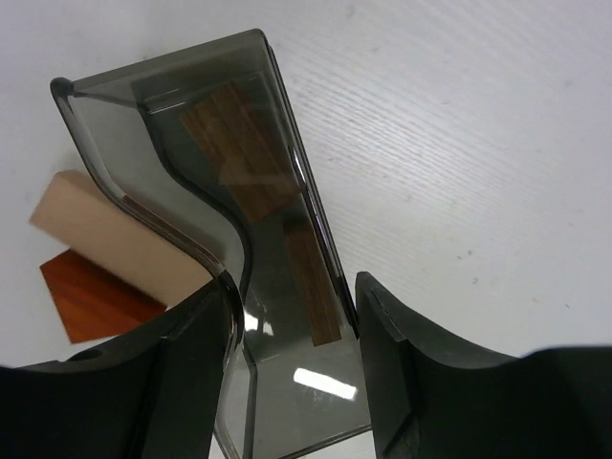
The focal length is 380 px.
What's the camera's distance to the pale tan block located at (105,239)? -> 0.185 m
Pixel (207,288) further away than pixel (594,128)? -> no
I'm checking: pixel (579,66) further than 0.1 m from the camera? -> yes
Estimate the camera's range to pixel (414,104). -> 0.196 m
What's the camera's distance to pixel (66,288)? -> 0.174 m
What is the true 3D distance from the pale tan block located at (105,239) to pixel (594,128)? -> 0.269 m
